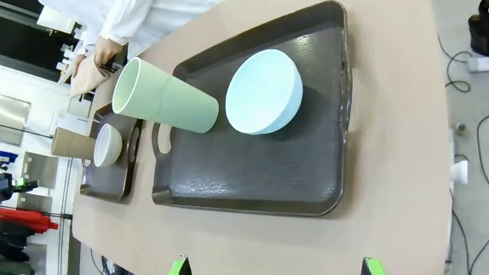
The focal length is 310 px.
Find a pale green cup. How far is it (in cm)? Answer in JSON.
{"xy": [147, 94], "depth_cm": 39.6}
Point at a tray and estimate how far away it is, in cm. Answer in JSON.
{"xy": [286, 171], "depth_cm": 39.7}
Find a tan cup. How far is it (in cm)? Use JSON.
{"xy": [68, 143], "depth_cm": 77.0}
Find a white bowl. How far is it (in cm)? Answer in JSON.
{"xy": [108, 147], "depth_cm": 68.2}
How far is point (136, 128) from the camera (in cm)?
70.1
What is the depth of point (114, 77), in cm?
94.7
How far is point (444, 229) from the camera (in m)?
0.267
